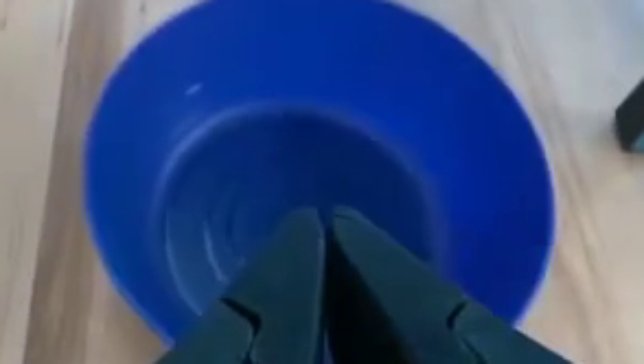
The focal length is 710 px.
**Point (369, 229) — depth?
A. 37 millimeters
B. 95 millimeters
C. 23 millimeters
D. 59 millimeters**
B

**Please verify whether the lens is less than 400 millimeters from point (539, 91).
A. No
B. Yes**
B

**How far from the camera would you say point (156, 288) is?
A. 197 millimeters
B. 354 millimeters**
A

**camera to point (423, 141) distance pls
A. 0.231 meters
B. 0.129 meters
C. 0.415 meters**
A

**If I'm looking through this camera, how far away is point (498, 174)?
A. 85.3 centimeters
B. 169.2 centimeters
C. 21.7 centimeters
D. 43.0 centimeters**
C

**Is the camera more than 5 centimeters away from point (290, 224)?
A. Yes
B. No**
A

